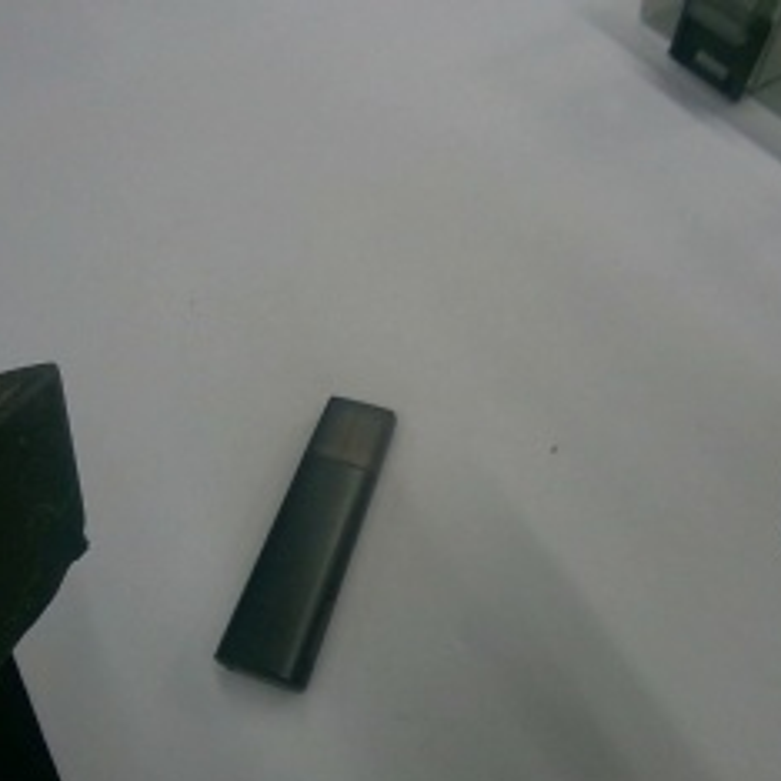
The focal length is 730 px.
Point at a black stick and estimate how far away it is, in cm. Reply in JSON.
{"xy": [312, 539], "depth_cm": 14.6}
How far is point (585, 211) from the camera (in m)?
0.197
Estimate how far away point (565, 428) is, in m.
0.164
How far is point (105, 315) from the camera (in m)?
0.188
